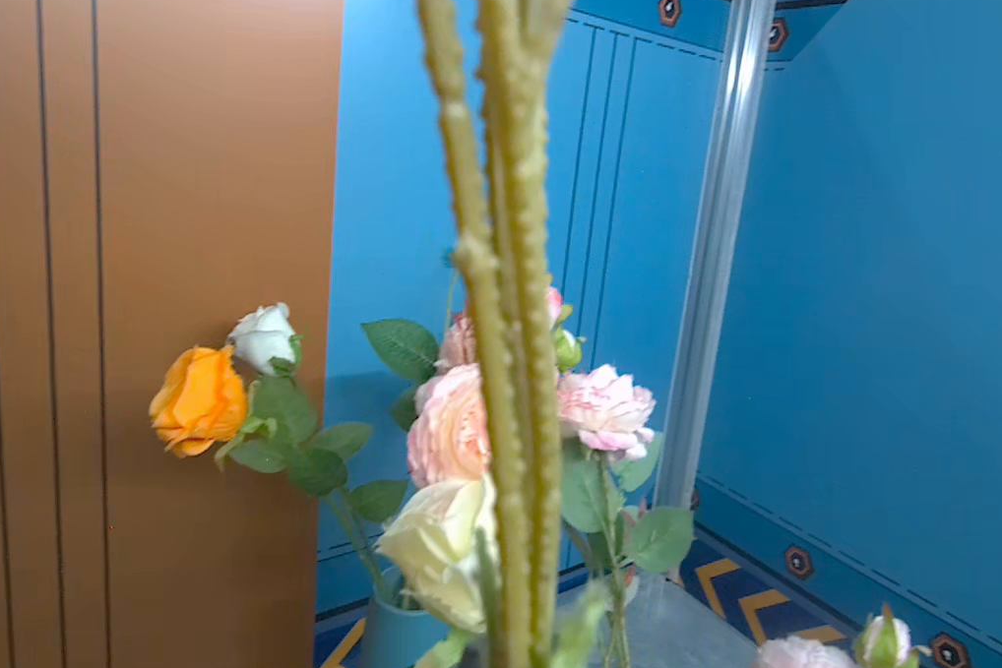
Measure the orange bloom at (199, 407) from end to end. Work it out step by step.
True size ≈ 6.0 cm
Opposite edges: (182, 355), (212, 445)
Size in the image = sqrt((212 - 182)^2 + (445 - 355)^2) = 95 px
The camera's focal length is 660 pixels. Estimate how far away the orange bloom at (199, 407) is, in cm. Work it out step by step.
Depth = focal length * true size / size in the image = 660 * 6.0 / 95 = 41.7 cm
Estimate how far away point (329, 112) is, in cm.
64.3
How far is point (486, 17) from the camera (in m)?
0.062
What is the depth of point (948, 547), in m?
0.781
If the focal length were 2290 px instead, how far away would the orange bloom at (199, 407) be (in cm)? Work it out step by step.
Depth = focal length * true size / size in the image = 2290 * 6.0 / 95 = 144.6 cm
